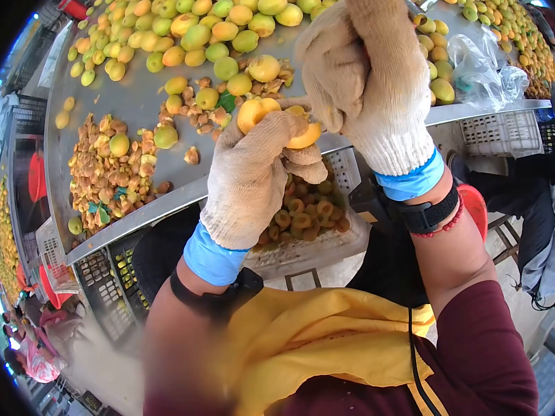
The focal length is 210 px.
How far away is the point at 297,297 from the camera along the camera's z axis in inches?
14.24

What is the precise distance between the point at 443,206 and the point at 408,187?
0.04 metres

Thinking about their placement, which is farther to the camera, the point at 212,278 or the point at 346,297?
the point at 346,297

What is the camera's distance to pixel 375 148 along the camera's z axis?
13.3cm

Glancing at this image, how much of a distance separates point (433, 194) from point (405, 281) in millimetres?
180

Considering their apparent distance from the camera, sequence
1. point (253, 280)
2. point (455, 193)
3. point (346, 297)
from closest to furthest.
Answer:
point (455, 193), point (253, 280), point (346, 297)

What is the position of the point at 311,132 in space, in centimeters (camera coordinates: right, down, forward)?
(2.9, -6.7, 18.0)

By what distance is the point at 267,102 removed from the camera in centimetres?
16.7

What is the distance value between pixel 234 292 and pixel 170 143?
246 mm

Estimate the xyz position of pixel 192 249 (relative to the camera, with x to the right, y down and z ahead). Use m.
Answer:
(-0.082, 0.039, 0.190)

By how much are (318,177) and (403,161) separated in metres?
0.08

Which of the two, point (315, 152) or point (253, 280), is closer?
point (315, 152)

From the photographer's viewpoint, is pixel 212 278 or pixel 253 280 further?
pixel 253 280

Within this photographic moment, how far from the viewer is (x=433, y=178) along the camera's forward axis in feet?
0.43

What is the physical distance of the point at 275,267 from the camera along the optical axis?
1.581 feet

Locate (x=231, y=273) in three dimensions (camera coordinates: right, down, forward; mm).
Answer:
(-48, 67, 211)

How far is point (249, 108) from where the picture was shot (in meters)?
0.17

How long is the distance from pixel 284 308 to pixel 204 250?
0.704 ft

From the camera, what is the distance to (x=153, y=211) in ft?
0.92

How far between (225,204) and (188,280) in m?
0.10

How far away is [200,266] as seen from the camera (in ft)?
0.63

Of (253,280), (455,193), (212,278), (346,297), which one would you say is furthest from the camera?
(346,297)

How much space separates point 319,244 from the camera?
54.7 centimetres
